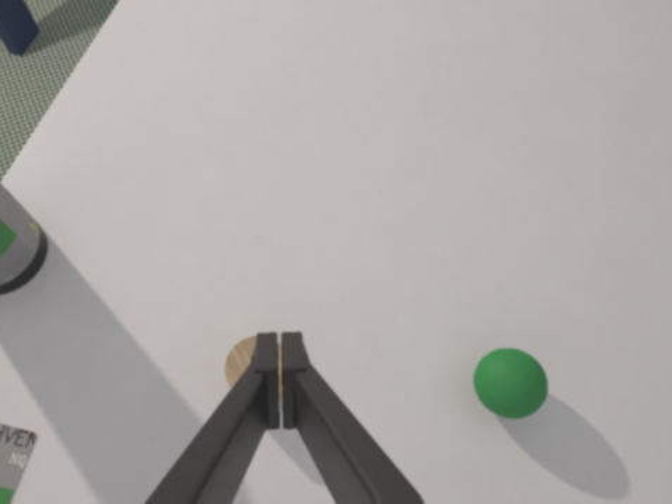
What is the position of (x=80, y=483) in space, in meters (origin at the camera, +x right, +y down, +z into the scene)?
(-0.155, 0.140, 0.301)

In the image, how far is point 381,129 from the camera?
42.9 centimetres

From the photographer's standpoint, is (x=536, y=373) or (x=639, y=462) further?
(x=639, y=462)

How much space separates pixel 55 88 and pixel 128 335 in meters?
1.53

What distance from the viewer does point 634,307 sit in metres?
0.38

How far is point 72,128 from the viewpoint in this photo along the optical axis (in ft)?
1.32

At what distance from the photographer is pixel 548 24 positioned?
494mm

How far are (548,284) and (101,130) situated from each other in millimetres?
363

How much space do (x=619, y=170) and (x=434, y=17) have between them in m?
0.21

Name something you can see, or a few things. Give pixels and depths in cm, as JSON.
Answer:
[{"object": "ball", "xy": [510, 382], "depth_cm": 31.1}]

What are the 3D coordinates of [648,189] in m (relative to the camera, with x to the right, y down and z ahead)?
(0.243, -0.049, 0.427)

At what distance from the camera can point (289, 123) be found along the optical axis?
42.3cm

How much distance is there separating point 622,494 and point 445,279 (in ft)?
0.55

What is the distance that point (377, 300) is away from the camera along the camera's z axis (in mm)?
367

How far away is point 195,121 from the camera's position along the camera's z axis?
41.7cm

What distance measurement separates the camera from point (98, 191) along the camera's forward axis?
1.254 feet

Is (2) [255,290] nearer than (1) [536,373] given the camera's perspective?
No
